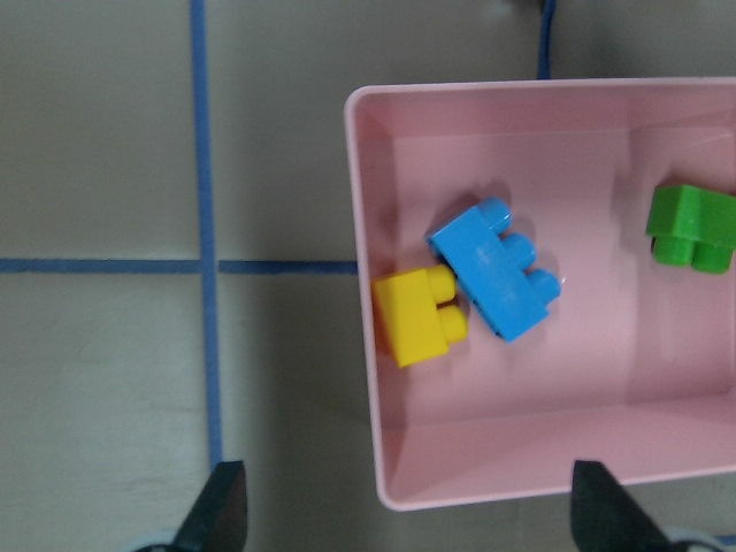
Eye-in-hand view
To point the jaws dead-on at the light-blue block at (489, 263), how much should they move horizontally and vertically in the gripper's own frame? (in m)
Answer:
right 0.069, up 0.043
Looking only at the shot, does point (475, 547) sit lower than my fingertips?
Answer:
yes
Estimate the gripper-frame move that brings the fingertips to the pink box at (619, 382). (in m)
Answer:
right 0.185, down 0.056, forward 0.265
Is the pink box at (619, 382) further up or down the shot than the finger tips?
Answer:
up
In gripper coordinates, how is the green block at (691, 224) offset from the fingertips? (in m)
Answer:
right 0.218, up 0.070, forward 0.237
